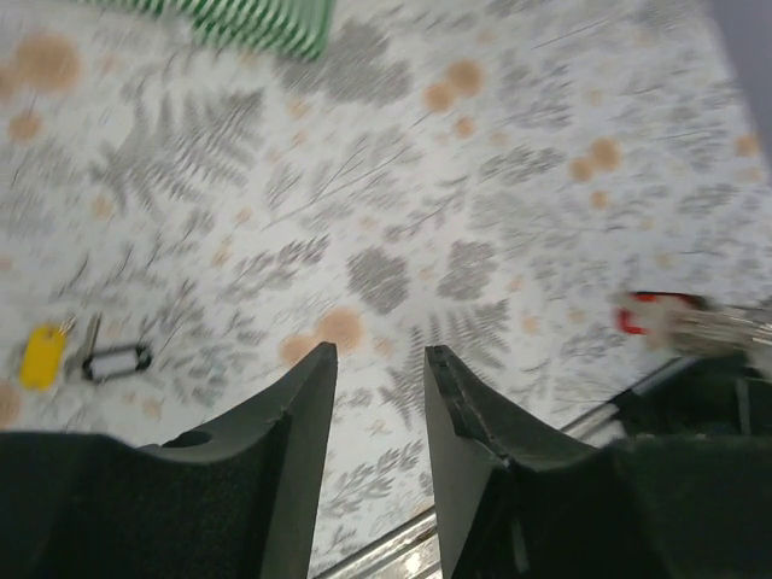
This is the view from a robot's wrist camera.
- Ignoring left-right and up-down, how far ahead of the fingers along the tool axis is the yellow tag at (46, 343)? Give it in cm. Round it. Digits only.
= 11
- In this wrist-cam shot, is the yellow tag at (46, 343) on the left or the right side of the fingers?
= left
